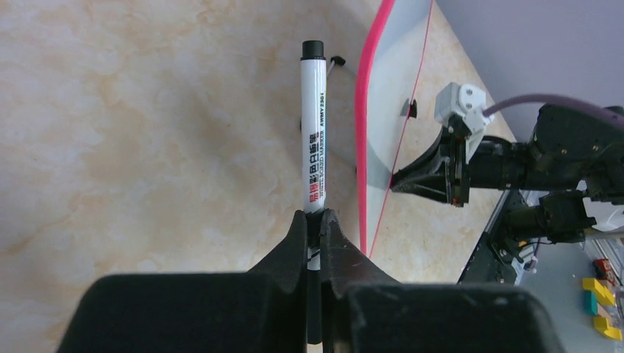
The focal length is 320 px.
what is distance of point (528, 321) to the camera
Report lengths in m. 0.031 m
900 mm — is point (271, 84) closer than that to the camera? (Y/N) Y
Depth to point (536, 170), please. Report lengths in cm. 33.3 cm
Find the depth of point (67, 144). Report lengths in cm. 27.6 cm
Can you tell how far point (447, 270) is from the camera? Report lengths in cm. 51.6 cm
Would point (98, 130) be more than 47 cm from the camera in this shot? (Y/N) N
